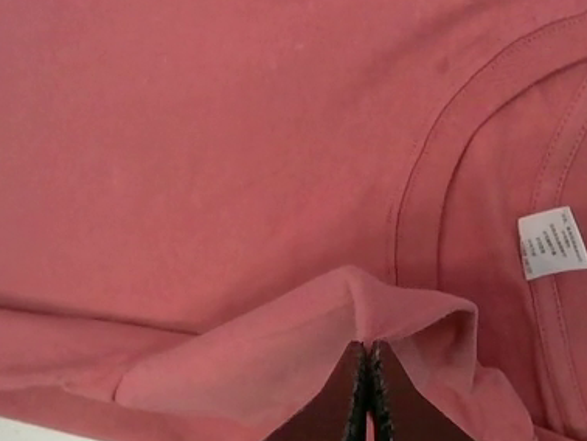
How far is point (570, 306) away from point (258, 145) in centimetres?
15.7

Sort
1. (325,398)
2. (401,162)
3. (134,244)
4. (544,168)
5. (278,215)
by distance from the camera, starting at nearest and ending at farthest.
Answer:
(325,398)
(544,168)
(401,162)
(278,215)
(134,244)

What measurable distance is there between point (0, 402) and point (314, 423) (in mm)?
345

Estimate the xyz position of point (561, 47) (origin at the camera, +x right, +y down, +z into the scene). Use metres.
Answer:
(0.102, -0.066, 0.227)

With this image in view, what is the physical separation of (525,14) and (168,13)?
166 mm

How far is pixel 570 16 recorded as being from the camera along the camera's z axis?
0.735 feet

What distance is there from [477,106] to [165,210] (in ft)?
0.538

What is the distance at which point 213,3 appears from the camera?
29.6 cm

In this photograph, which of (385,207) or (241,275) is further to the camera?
(241,275)

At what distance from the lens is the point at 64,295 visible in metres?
0.359

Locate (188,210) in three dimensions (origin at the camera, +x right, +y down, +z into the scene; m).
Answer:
(-0.051, -0.004, 0.316)

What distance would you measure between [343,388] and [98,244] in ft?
0.846

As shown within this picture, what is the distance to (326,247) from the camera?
28.3cm

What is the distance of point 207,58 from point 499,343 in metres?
0.188

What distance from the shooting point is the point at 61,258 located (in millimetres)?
357

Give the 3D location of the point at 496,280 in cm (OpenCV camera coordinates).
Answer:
(8.6, 2.5, 25.0)

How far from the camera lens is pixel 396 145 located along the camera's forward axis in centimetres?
26.4

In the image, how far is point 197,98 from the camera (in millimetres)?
306

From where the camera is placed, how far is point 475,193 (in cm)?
25.0

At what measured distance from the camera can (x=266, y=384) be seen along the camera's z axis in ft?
0.877

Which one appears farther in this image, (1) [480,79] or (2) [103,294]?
(2) [103,294]

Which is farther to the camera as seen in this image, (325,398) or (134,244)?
(134,244)

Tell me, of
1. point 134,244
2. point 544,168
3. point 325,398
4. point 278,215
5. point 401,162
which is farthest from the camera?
point 134,244
